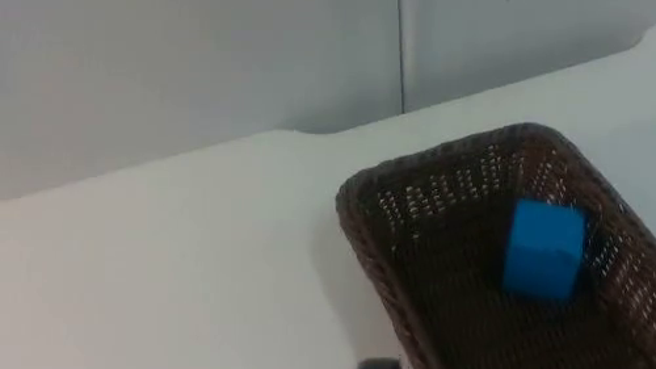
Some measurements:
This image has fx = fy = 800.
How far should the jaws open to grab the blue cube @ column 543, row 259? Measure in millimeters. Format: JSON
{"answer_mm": 51}

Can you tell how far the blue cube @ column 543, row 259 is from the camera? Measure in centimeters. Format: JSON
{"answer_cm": 55.9}

